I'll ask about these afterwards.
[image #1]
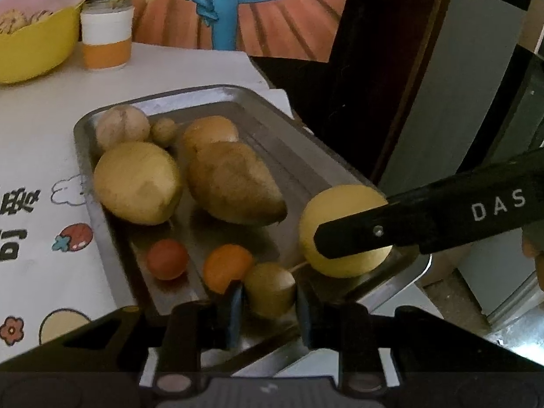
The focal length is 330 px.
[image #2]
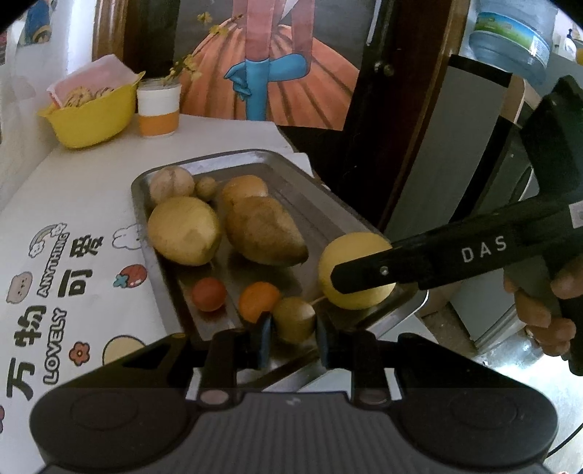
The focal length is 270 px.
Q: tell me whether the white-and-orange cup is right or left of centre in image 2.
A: left
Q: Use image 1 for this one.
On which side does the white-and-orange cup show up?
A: left
